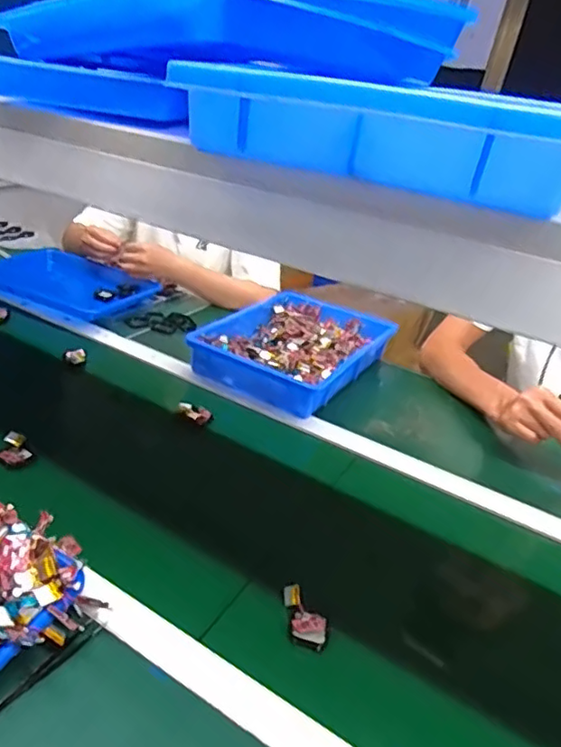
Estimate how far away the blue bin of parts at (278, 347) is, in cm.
102.5
